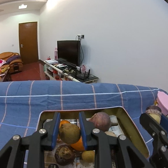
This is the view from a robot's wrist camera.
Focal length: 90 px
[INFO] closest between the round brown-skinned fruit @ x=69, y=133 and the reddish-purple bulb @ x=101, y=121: the round brown-skinned fruit
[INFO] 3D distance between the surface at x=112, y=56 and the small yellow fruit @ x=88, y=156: 118.7 centimetres
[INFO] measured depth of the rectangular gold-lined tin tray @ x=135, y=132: 14.8 centimetres
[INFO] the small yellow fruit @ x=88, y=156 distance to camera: 11.2 centimetres
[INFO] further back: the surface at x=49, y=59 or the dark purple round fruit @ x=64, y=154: the surface at x=49, y=59
